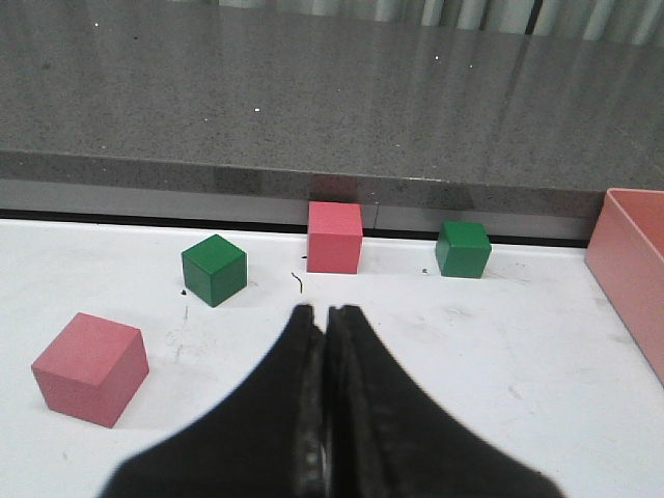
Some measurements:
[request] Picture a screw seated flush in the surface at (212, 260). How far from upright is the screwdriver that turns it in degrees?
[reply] 1
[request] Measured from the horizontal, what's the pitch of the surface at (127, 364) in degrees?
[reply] 88
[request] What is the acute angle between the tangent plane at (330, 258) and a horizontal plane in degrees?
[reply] 87
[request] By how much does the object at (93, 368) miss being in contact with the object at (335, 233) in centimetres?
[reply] 19.9
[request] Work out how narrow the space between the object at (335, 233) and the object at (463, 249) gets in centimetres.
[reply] 9.8
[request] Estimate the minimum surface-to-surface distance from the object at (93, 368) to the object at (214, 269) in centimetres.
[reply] 9.1
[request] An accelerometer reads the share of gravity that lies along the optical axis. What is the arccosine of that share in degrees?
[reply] 50
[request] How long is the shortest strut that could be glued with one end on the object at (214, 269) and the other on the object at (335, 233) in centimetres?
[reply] 7.0
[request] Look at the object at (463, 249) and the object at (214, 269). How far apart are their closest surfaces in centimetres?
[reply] 22.6
